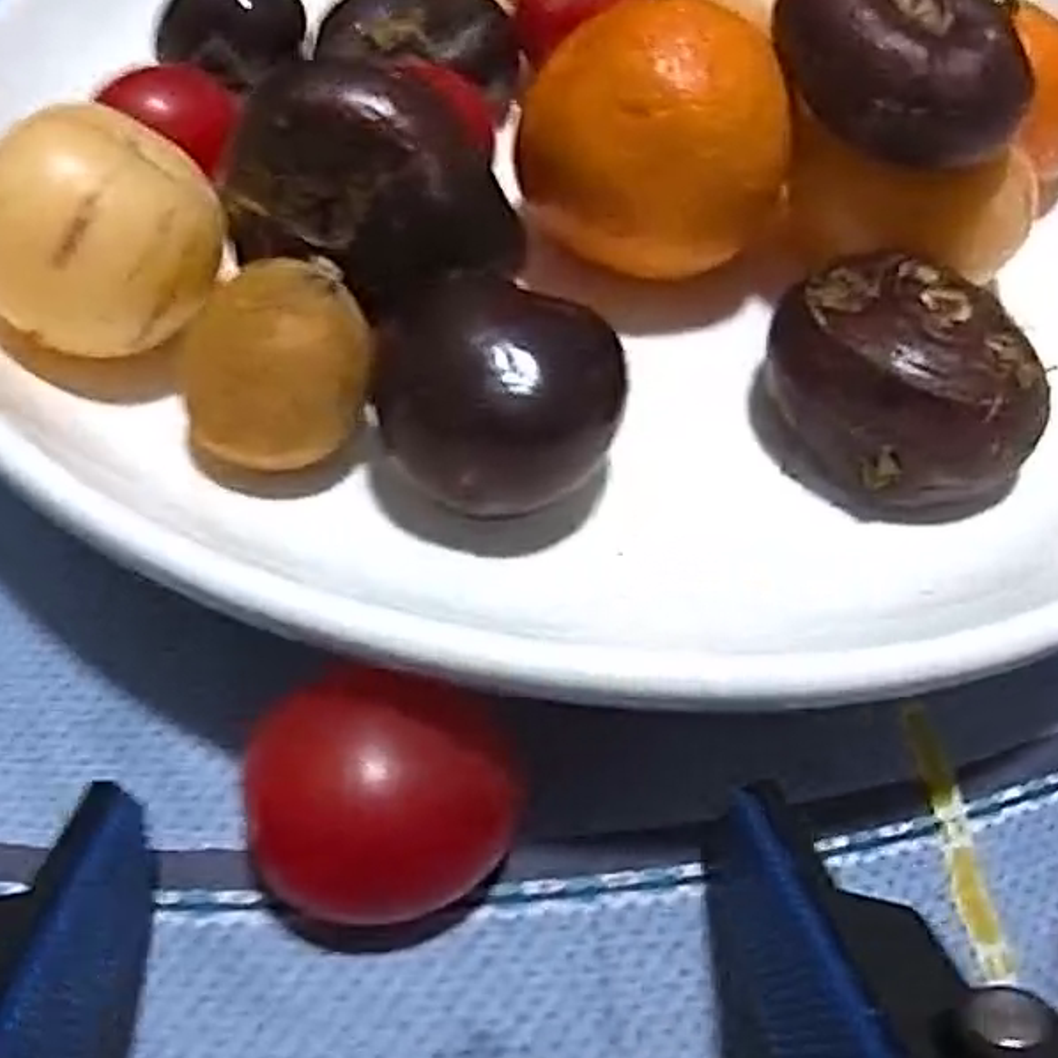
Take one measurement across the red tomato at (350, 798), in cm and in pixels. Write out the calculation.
Real size ≈ 3.0 cm
Edge pixels: (243, 798), (524, 798)
Size in the image = 524 - 243 = 281 px
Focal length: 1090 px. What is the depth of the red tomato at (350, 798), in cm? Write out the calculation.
Distance from the camera = focal length · real size / size in the image = 1090 · 3.0 / 281 = 11.6 cm
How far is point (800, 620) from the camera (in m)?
0.133
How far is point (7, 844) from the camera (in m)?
0.129
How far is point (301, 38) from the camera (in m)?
0.207
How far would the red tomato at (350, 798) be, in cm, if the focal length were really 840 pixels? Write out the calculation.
Distance from the camera = focal length · real size / size in the image = 840 · 3.0 / 281 = 9.0 cm
